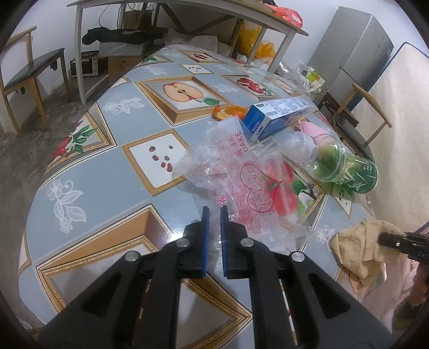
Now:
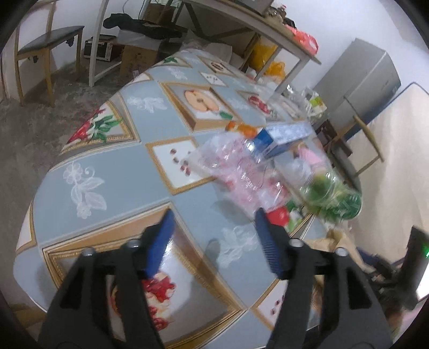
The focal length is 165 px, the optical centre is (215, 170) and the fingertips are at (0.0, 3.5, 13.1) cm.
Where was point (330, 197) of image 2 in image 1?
[342, 170]
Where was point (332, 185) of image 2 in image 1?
[342, 157]
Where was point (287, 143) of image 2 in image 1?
[282, 118]
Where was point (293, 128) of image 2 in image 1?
[288, 101]
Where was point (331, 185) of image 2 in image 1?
[340, 157]
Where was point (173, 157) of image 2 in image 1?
[153, 155]
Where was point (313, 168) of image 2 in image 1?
[317, 140]
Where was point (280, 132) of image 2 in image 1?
[272, 107]
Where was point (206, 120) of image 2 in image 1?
[189, 110]
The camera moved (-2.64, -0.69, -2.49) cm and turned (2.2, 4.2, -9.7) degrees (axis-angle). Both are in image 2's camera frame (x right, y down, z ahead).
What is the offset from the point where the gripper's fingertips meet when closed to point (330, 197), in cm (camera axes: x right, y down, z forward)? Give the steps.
Match in image 1: (342, 170)
Lens distortion: too large to triangulate
Depth by eye ≈ 22.0 cm
Right of the camera ≈ 18.9 cm
Down from the camera ≈ 4.4 cm
From the fingertips = (right, down, depth) - fingertips = (18.9, 4.4, 22.0) - (0.0, 3.5, 13.1) = (18.9, 0.9, 8.9) cm
Is that point where the fingertips would close? no
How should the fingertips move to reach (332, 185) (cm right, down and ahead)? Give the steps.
Match in image 1: (342, 157)
Lens distortion: too large to triangulate
Depth by eye ≈ 21.5 cm
Right of the camera ≈ 18.7 cm
Down from the camera ≈ 2.4 cm
From the fingertips = (right, down, depth) - fingertips = (18.7, 2.4, 21.5) - (0.0, 3.5, 13.1) = (18.7, -1.1, 8.4) cm
Is that point where the fingertips would close? no
